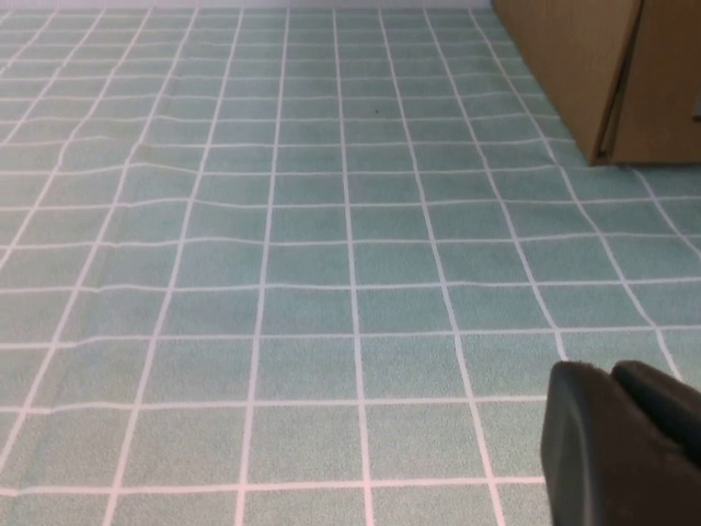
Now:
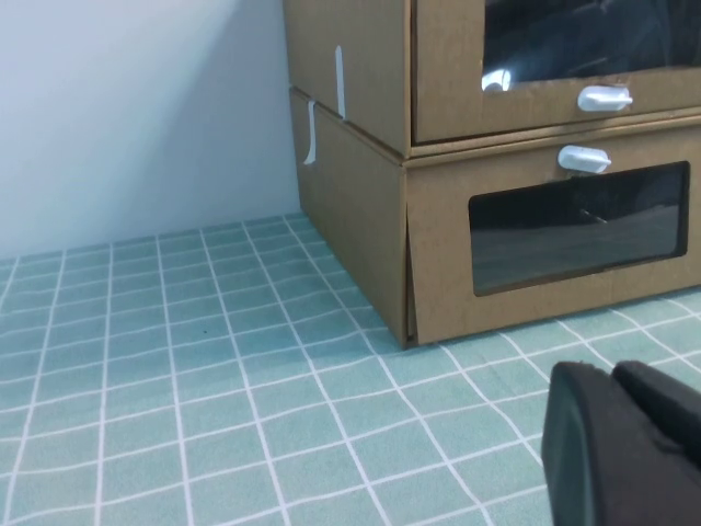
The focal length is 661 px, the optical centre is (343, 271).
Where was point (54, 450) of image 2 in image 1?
[227, 189]
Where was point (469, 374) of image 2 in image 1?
[662, 203]
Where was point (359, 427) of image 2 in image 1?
[531, 231]
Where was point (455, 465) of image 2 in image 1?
[631, 286]
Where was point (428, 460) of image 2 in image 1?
[603, 276]
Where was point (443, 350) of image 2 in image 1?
[636, 174]
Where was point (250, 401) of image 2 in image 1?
[418, 184]
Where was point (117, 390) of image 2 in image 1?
[288, 149]
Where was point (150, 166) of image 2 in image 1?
out of view
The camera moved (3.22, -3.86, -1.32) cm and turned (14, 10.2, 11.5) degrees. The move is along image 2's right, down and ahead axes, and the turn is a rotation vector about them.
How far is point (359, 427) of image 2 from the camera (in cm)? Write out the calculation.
In image 1: (531, 231)
Lens distortion: small
With the camera's turn undone = (531, 231) rotated by (-14, -10.2, -11.5) degrees = (415, 367)
Parallax in y = 367 - 427 = -60 px
Pixels from centre = 367 - 271 = 96 px
Depth = (focal length * move down - pixels from centre * move ahead) / parallax = (661 * (-3.86) - 96 * (-1.32)) / (-60) = (-2551.46 - (-126.72)) / (-60) = -2424.74 / (-60) = 40.4 cm
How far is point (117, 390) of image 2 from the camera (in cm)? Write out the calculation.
In image 1: (288, 149)
Lens distortion: small
With the camera's turn undone = (288, 149) rotated by (-14, -10.2, -11.5) degrees = (160, 336)
Parallax in y = 336 - 390 = -54 px
Pixels from centre = 336 - 271 = 65 px
Depth = (focal length * move down - pixels from centre * move ahead) / parallax = (661 * (-3.86) - 65 * (-1.32)) / (-54) = (-2551.46 - (-85.8)) / (-54) = -2465.66 / (-54) = 45.7 cm
